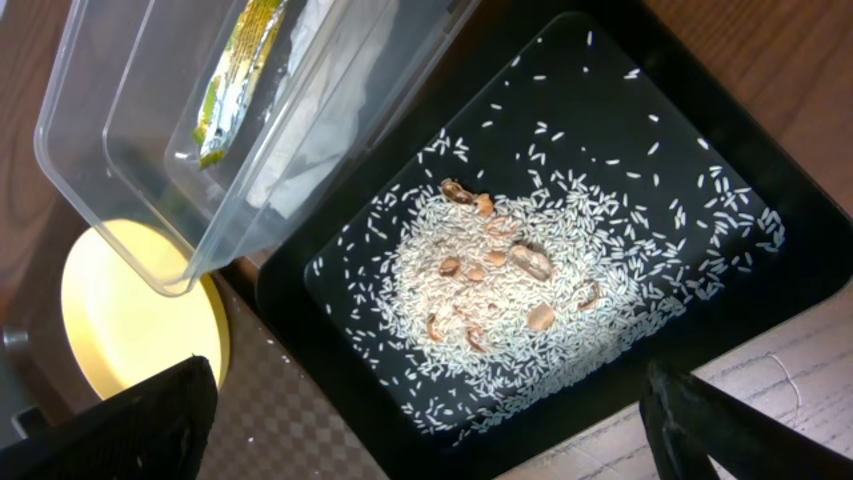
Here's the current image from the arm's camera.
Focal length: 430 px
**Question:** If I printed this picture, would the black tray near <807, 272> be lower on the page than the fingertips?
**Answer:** no

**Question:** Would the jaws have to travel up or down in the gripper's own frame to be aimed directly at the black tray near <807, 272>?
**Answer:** down

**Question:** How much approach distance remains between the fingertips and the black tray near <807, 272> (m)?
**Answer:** 0.104 metres

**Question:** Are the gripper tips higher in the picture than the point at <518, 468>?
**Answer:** yes

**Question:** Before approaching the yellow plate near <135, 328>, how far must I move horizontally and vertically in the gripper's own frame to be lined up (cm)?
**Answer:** left: 25.6 centimetres and down: 16.0 centimetres

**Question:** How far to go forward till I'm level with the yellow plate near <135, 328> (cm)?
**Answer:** 23.9 centimetres

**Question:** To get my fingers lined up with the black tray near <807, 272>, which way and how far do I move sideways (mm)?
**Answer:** right: 178 millimetres

